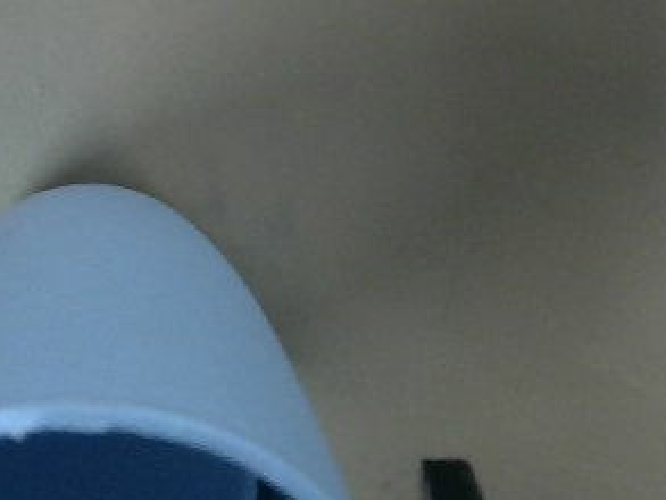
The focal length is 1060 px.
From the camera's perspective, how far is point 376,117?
0.208 metres

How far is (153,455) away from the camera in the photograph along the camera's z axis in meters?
0.212

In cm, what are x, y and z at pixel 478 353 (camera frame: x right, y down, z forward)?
(3.0, 2.1, 22.7)

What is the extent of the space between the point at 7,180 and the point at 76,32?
0.034m

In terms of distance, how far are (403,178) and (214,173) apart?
0.124ft

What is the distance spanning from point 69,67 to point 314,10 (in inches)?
1.94

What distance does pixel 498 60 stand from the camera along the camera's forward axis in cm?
20.5

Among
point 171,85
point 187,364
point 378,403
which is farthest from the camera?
point 378,403

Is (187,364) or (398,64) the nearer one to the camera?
(187,364)

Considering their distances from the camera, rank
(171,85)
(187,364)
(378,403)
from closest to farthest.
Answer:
1. (187,364)
2. (171,85)
3. (378,403)

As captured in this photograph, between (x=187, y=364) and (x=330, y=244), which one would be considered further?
(x=330, y=244)

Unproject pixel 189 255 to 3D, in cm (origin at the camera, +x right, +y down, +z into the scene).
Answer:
(-2.5, 0.1, 18.8)

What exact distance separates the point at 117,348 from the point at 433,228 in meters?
0.094

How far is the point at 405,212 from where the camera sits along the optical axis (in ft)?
0.706

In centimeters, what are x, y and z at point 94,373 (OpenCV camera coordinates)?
(-2.9, 1.5, 13.0)

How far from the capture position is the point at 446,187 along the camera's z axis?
0.700ft

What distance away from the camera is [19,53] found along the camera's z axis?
0.201 metres

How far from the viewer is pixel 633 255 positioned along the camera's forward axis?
220 millimetres

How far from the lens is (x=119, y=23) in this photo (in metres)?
0.199

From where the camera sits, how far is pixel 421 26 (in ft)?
0.662

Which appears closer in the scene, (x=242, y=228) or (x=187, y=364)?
(x=187, y=364)

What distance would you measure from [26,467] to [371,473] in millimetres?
74

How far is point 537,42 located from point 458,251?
45 mm
